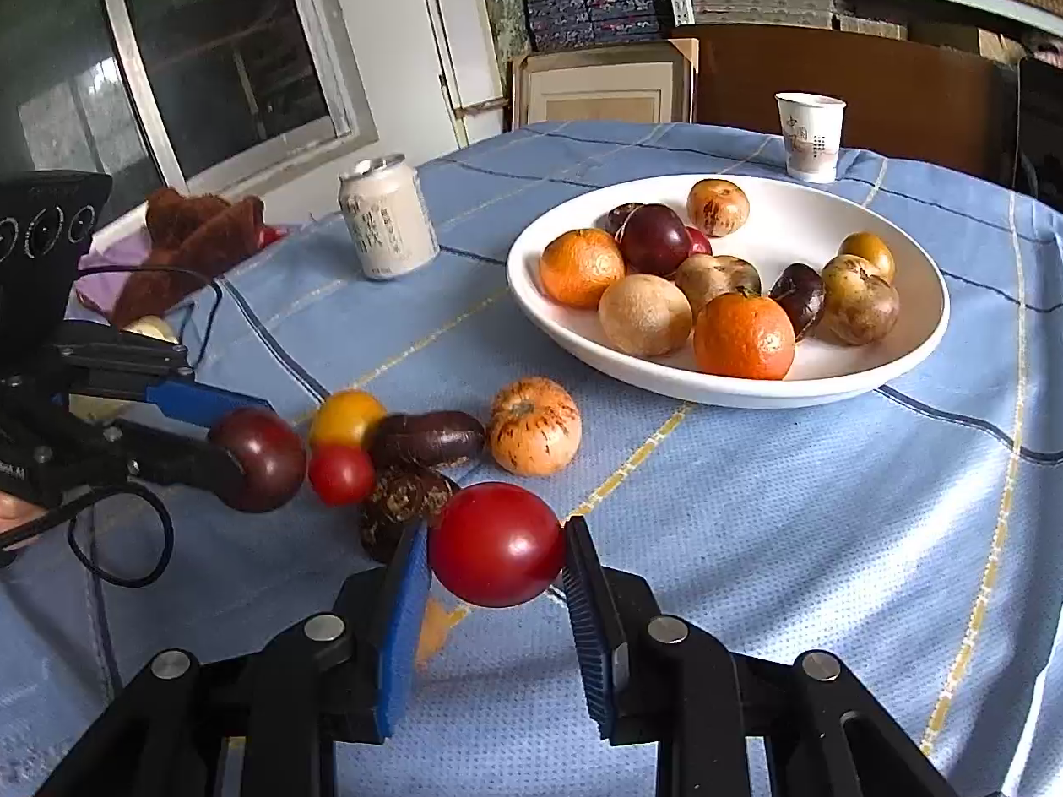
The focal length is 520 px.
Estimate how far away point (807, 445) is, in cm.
19.0
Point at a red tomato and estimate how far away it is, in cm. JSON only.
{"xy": [496, 546], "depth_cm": 10.8}
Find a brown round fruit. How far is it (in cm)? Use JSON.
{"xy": [642, 314], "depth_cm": 22.9}
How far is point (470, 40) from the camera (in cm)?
140.1
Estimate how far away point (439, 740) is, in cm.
13.2
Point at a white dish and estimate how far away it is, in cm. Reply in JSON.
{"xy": [797, 222], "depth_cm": 31.2}
